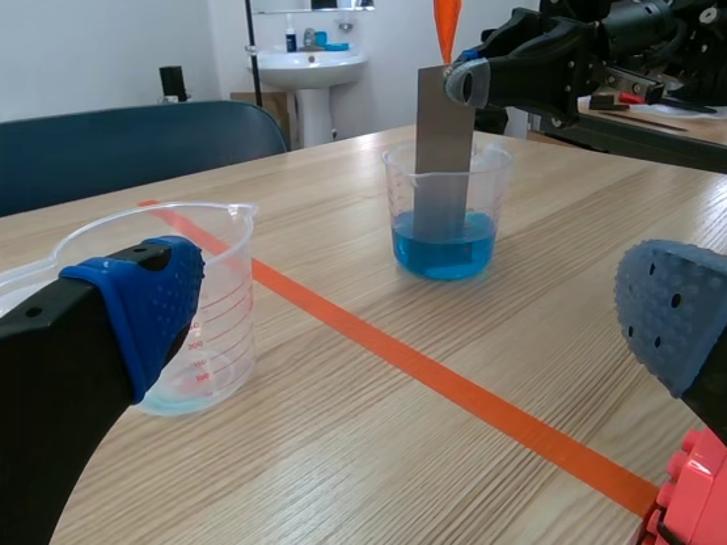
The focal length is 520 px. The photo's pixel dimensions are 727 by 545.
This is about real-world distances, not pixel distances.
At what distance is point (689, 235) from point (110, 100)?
247.0 centimetres

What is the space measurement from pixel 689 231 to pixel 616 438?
0.30 m

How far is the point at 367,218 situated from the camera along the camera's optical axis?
1.664ft

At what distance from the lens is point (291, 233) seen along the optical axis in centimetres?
47.2

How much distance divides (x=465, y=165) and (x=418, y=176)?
41 mm

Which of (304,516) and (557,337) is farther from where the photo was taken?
(557,337)

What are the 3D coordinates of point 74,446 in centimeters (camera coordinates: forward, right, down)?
(7.7, -4.3, 2.6)

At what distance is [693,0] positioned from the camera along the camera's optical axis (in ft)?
1.06

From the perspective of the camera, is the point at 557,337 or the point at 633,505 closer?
the point at 633,505

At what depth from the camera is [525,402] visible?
265 millimetres

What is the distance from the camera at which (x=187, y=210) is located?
0.926 feet

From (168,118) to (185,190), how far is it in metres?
0.16

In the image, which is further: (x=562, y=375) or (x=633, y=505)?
(x=562, y=375)

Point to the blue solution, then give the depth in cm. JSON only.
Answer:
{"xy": [444, 250], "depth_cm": 36.8}

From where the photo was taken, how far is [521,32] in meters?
0.34

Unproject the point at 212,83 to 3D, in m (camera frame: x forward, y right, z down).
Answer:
(2.567, -0.757, -0.953)

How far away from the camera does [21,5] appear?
6.588 feet

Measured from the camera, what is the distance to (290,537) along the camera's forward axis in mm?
199
